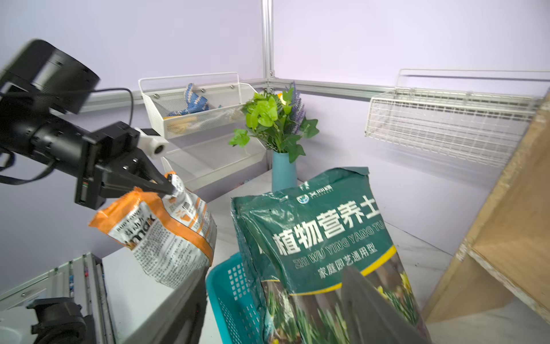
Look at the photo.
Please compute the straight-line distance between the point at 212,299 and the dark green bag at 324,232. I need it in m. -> ~0.244 m.
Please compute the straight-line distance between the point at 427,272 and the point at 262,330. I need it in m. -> ~0.461 m.
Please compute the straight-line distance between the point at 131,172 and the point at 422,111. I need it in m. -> ~0.617 m.
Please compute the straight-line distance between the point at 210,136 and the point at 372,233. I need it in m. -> ~0.593 m.
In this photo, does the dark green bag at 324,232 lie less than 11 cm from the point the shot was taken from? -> No.
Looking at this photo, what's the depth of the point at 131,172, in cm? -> ~26.0 cm.
